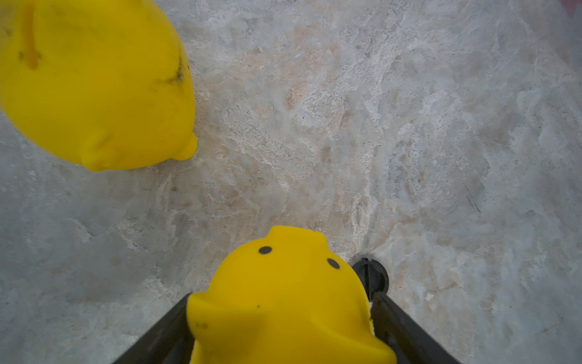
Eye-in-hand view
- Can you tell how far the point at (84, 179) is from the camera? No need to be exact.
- Close to 7in.
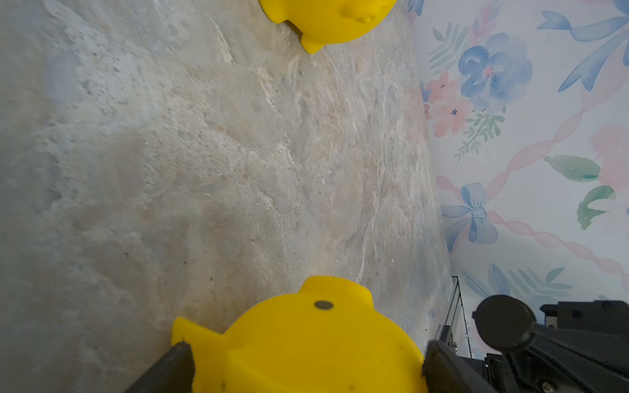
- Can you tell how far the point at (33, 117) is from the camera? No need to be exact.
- Close to 4in.
